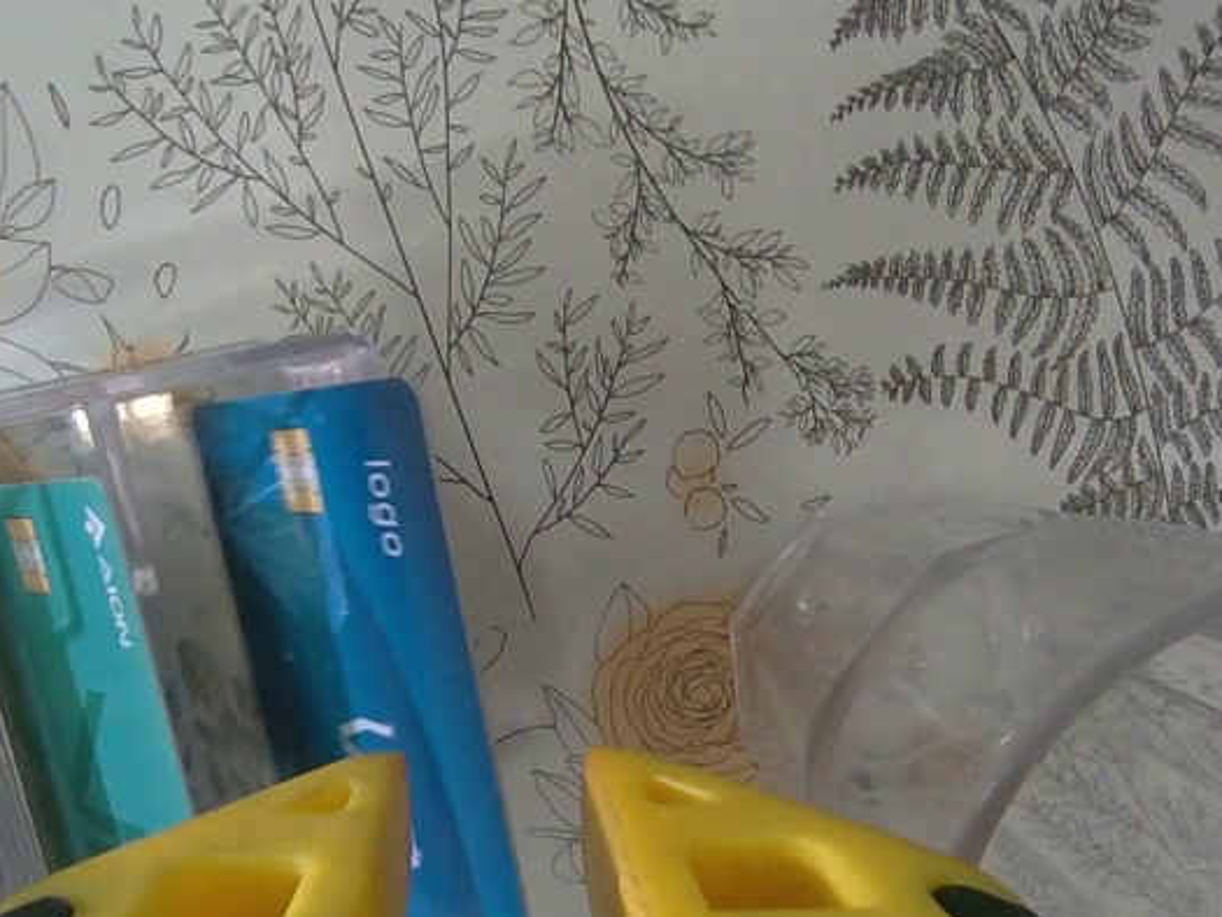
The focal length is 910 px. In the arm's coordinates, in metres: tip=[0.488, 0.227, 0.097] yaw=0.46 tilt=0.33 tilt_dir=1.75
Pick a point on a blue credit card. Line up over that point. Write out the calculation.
Blue credit card: at (317, 475)
Where the gripper would land: (479, 712)
Gap right in the picture ≈ -0.019 m
Gap up in the picture ≈ 0.031 m
Picture right, in the arm's axes = (cos(yaw), sin(yaw)) = (cos(0.46), sin(0.46)) = (0.896, 0.444)
Picture up, in the arm's axes = (-sin(yaw), cos(yaw)) = (-0.444, 0.896)
Move = gap right · picture right + gap up · picture up = -0.019 · (0.896, 0.444) + 0.031 · (-0.444, 0.896) = (-0.031, 0.019) m
Target = tip + move = (0.488, 0.227) + (-0.031, 0.019) = (0.457, 0.246) m
Distance to move = √((-0.031)² + 0.019²) = 0.036 m
Lined up to begin with (within 0.02 m)? 0.036 ≥ 0.02, so no
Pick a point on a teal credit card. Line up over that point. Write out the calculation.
Teal credit card: at (43, 557)
Where the gripper would land: (479, 712)
Gap right in the picture ≈ -0.058 m
Gap up in the picture ≈ 0.018 m
Picture right, in the arm's axes = (cos(yaw), sin(yaw)) = (cos(0.46), sin(0.46)) = (0.896, 0.444)
Picture up, in the arm's axes = (-sin(yaw), cos(yaw)) = (-0.444, 0.896)
Move = gap right · picture right + gap up · picture up = -0.058 · (0.896, 0.444) + 0.018 · (-0.444, 0.896) = (-0.060, -0.010) m
Target = tip + move = (0.488, 0.227) + (-0.060, -0.010) = (0.428, 0.217) m
Distance to move = √((-0.060)² + (-0.010)²) = 0.061 m
Lined up to begin with (within 0.02 m)? 0.061 ≥ 0.02, so no
